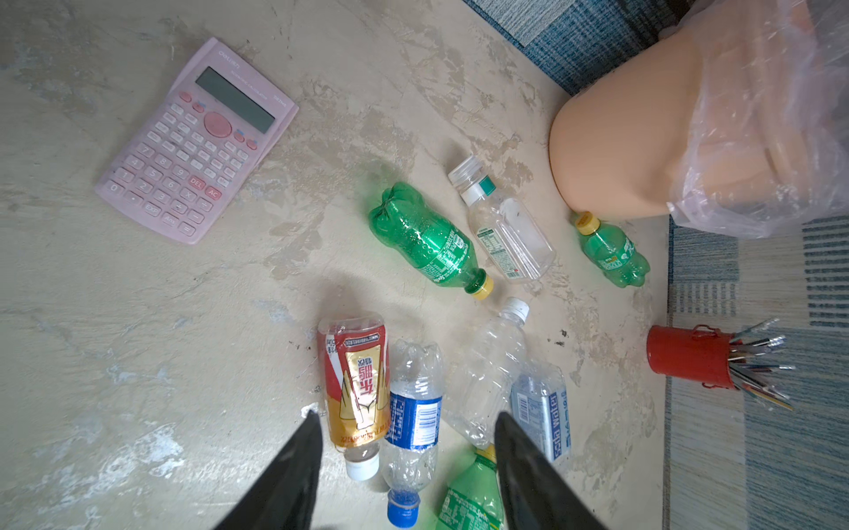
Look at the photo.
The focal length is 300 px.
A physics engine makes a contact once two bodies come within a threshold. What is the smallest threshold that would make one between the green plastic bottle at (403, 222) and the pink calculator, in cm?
10
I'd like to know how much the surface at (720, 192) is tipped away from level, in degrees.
50
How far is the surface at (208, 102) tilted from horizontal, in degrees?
3
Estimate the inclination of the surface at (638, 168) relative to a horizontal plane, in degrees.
81
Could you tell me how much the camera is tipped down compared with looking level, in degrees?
58
